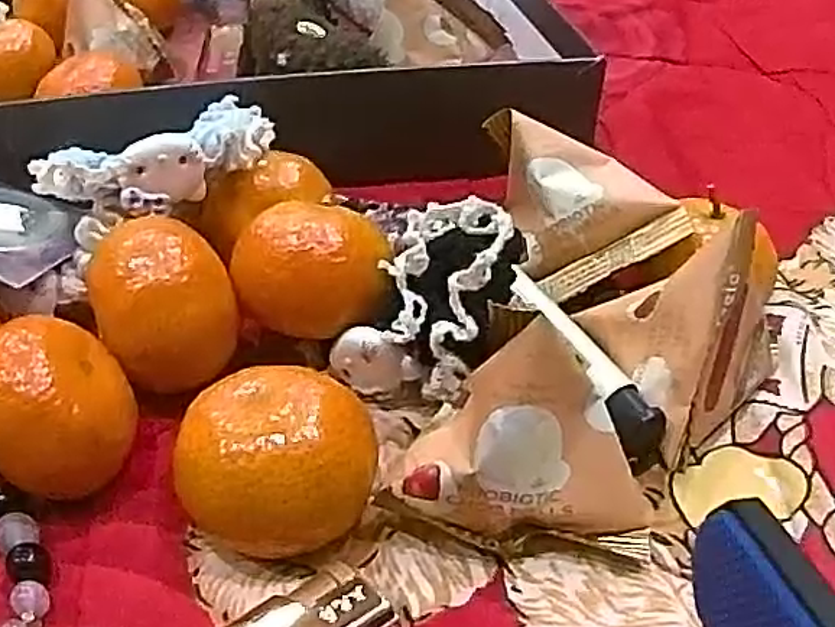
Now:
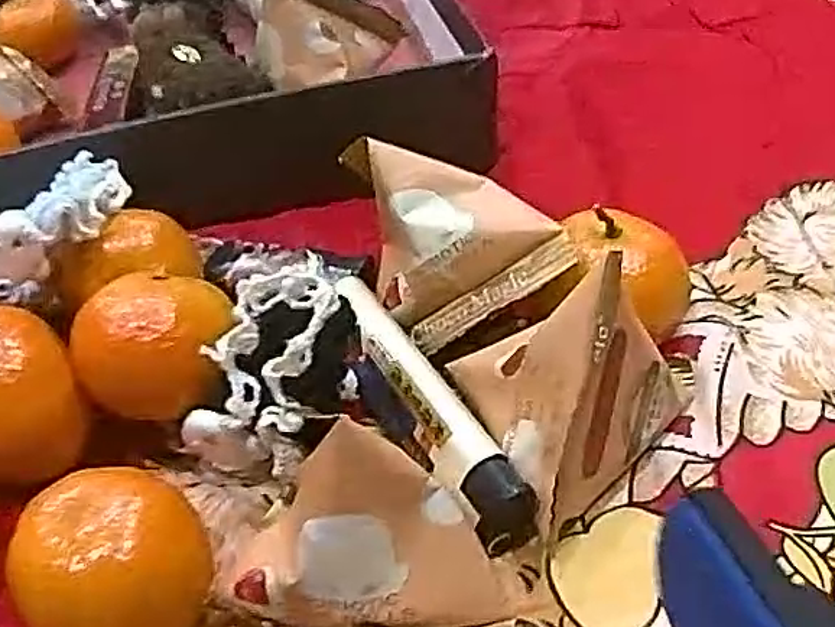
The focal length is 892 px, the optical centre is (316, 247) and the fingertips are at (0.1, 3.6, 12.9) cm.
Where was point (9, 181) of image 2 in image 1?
[147, 114]
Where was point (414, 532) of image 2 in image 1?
[577, 436]
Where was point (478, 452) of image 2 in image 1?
[613, 383]
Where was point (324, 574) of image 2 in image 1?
[502, 465]
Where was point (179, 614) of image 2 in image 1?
[350, 506]
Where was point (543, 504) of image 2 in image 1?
[674, 429]
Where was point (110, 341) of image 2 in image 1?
[278, 255]
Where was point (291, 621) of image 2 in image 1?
[455, 518]
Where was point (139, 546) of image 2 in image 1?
[323, 433]
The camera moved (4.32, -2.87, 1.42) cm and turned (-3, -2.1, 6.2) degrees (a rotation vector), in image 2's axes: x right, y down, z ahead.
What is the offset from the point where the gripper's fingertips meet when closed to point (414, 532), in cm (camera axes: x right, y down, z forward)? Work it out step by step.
Match in image 1: (577, 436)
Lens distortion: small
Without the rotation = (577, 436) rotated by (3, 2.1, -6.2) degrees = (627, 359)
Parallax in x = 627 − 414 = 213 px
Pixels from centre = 627 − 316 = 311 px
Depth = (focal length × move right − pixels from centre × move ahead) ÷ parallax = (892 × 4.32 − 311 × 1.42) ÷ 213 = (3853.44 − 441.62) ÷ 213 = 3411.82 ÷ 213 = 16.0 cm
Right of the camera ≈ 1.8 cm
Down from the camera ≈ 5.3 cm
From the fingertips = (right, down, depth) − fingertips = (1.8, 5.3, 16.0) − (0.1, 3.6, 12.9) = (1.7, 1.7, 3.1) cm
Between the fingers? no
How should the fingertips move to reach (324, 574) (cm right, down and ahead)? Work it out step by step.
Match in image 1: (502, 465)
Lens distortion: small
Without the rotation = (502, 465) rotated by (3, 2.1, -6.2) degrees = (554, 395)
Parallax in x = 554 − 324 = 230 px
Pixels from centre = 554 − 316 = 238 px
Depth = (focal length × move right − pixels from centre × move ahead) ÷ parallax = (892 × 4.32 − 238 × 1.42) ÷ 230 = (3853.44 − 337.96) ÷ 230 = 3515.48 ÷ 230 = 15.3 cm
Right of the camera ≈ 0.1 cm
Down from the camera ≈ 5.9 cm
From the fingertips = (right, down, depth) − fingertips = (0.1, 5.9, 15.3) − (0.1, 3.6, 12.9) = (0.0, 2.3, 2.4) cm
Between the fingers? no
